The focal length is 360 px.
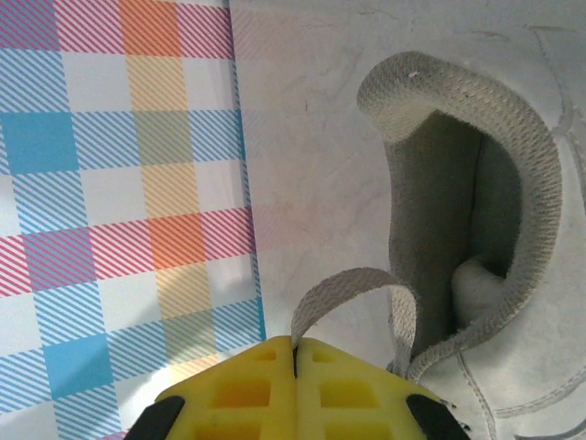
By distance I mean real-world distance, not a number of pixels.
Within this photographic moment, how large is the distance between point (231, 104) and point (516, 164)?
601 millimetres

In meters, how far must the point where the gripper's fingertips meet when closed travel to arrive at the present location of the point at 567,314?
0.07

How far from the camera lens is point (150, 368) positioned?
0.61 metres

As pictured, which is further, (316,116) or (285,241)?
(285,241)

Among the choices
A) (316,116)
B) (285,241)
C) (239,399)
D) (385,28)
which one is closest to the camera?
(239,399)

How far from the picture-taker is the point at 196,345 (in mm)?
642

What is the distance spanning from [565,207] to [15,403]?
70.8cm

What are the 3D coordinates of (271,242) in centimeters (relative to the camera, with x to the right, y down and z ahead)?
(-2.6, 3.1, 53.7)

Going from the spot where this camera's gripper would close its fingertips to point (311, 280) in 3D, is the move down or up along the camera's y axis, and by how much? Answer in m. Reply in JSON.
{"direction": "down", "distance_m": 0.035}

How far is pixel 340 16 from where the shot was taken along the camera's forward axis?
0.31m

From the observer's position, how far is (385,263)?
29.9cm

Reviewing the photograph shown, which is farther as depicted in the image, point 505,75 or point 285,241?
point 285,241

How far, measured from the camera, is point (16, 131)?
510mm

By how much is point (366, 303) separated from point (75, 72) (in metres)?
0.53

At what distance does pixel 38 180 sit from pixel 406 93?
58.8 centimetres

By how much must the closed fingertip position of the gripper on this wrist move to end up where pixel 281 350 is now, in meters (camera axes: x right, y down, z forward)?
(-0.003, -0.005, -0.010)

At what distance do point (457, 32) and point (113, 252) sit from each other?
1.812 feet

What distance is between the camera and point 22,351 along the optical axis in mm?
532

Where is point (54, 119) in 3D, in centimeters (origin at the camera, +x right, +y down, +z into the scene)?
(-34.8, -15.1, 52.9)

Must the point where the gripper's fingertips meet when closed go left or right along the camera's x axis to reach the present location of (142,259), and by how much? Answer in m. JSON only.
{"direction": "left", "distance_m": 0.244}

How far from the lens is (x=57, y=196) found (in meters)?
0.54

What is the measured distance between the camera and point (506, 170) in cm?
15.0

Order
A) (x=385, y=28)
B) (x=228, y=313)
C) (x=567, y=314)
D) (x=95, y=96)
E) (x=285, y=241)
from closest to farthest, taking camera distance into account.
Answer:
(x=567, y=314) → (x=385, y=28) → (x=285, y=241) → (x=95, y=96) → (x=228, y=313)

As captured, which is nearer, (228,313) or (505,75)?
(505,75)

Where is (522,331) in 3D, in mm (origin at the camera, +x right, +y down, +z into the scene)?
(64, 30, 97)

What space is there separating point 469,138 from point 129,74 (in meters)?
0.57

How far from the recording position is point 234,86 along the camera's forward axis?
2.099ft
